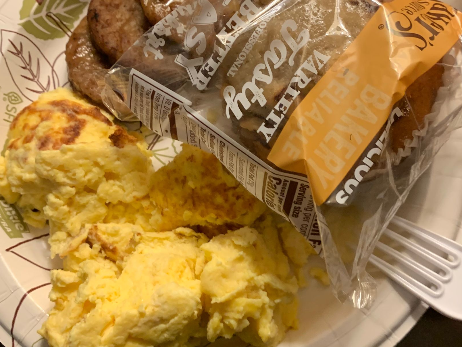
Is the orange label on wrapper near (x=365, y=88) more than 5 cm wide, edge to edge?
No
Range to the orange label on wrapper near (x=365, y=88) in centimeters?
23.1
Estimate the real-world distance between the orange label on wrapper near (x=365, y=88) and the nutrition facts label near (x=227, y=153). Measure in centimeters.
6.2
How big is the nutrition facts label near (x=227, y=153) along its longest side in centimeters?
10.4
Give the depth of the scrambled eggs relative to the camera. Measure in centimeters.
27.3
